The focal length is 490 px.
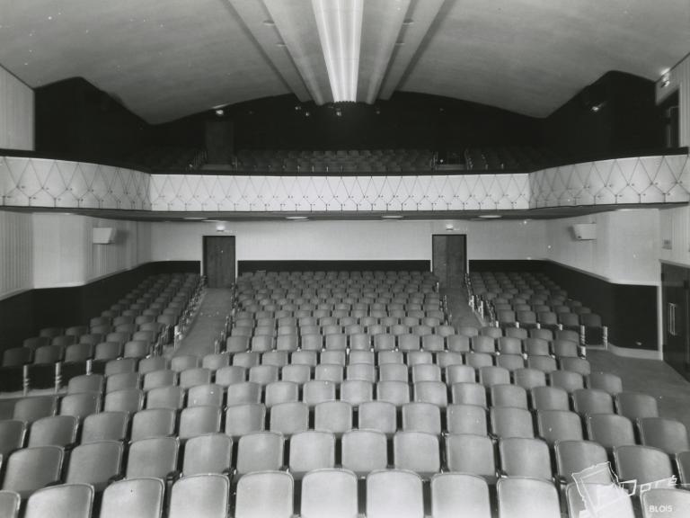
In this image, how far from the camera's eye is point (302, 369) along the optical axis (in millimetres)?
7125

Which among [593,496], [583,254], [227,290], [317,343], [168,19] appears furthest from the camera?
[227,290]

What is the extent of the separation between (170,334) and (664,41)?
465 inches

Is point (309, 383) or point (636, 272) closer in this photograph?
point (309, 383)

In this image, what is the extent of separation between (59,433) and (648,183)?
34.3 feet

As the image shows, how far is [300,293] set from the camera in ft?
43.4

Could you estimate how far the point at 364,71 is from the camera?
14.9 m

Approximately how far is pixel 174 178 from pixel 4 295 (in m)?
4.95

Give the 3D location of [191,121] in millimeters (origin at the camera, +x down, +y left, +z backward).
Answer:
(-5074, 5672, -18000)

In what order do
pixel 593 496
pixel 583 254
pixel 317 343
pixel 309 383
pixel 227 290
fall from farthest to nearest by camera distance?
pixel 227 290 > pixel 583 254 > pixel 317 343 > pixel 309 383 > pixel 593 496

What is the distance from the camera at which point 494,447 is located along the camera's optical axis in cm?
545

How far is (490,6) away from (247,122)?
34.5 feet

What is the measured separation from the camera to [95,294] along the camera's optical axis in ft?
39.0

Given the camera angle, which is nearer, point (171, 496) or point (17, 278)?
point (171, 496)

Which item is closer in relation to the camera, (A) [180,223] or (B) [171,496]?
(B) [171,496]

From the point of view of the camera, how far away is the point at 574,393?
6.23m

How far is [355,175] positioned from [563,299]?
628 cm

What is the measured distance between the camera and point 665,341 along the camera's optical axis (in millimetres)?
10477

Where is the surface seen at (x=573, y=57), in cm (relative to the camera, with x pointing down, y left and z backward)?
(-481, -545, -1159)

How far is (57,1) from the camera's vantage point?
336 inches

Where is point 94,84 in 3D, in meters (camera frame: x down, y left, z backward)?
(-4.56, 6.56, -12.74)

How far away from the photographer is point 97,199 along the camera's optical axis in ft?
33.6

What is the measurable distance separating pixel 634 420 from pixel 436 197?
852 cm
